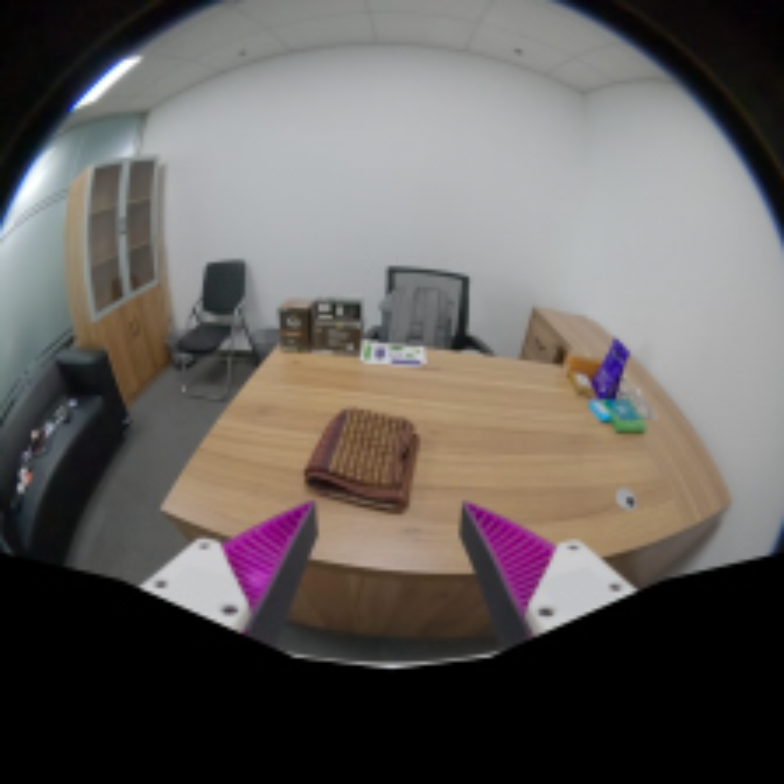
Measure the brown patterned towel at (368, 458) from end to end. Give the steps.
Physical span ≈ 16.7 cm
Edge pixels: (317, 449), (410, 467)
Span in the image = √((410 − 317)² + (467 − 449)²) = 95 px
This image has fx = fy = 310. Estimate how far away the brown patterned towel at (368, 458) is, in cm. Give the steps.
Depth = focal length × physical span ÷ span in the image = 310 × 16.7 ÷ 95 = 54.5 cm
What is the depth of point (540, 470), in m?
0.57
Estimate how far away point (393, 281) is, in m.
1.42
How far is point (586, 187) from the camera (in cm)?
141.8
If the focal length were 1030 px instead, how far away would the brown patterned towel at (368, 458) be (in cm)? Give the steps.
Depth = focal length × physical span ÷ span in the image = 1030 × 16.7 ÷ 95 = 181.1 cm
